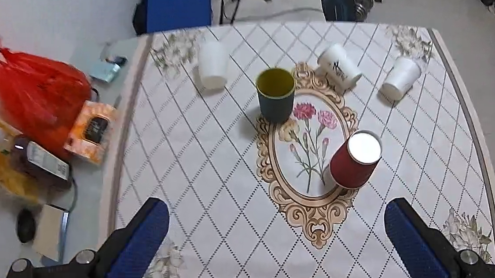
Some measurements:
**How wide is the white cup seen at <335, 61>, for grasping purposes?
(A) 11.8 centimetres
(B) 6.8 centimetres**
B

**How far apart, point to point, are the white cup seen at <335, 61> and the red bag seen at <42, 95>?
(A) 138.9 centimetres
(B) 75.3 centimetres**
B

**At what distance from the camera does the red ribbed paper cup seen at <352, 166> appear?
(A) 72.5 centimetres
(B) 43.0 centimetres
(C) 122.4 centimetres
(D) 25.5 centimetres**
B

